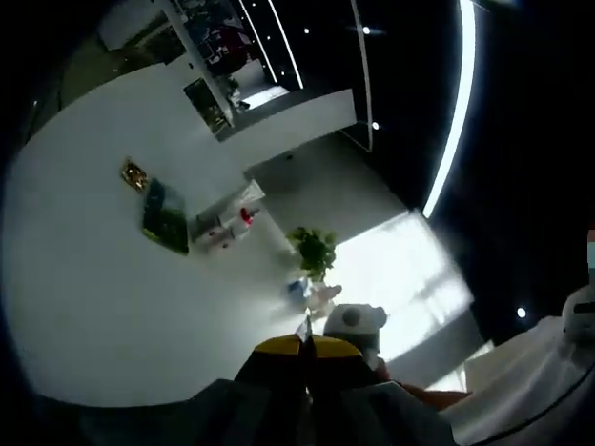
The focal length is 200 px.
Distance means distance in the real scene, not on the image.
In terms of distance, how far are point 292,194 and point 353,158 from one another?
51.25 inches

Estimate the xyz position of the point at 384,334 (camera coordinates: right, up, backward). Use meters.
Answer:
(1.088, -1.386, -2.070)

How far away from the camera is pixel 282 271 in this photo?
1.138 meters

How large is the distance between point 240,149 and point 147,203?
2.724 m

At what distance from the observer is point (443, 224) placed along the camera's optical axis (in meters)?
2.529

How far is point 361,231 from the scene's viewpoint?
2791 millimetres

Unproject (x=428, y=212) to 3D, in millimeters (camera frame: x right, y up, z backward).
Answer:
(1732, 186, -2277)

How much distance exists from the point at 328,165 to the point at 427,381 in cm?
377.3

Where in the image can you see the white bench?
[80,271]

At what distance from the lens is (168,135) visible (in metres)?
0.468

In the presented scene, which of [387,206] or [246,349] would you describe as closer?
[246,349]

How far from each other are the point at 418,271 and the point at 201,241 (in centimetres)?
274.6

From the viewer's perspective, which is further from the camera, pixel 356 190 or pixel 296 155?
pixel 296 155

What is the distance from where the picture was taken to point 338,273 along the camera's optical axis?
258.7 centimetres

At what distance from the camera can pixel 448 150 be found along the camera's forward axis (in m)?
1.456

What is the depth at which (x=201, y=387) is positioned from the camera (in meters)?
0.194

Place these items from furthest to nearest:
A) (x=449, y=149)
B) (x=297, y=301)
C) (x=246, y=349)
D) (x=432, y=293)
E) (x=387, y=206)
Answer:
(x=387, y=206), (x=432, y=293), (x=449, y=149), (x=297, y=301), (x=246, y=349)

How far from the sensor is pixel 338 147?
363.6 centimetres
